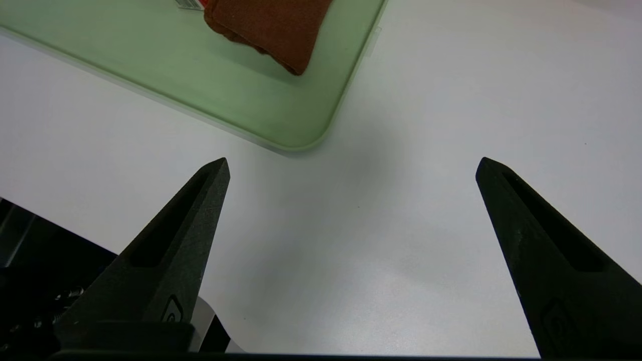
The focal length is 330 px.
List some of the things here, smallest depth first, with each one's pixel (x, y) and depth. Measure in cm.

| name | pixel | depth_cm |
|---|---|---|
| brown cloth | [287, 30] | 25.2 |
| green tray | [161, 47] | 30.4 |

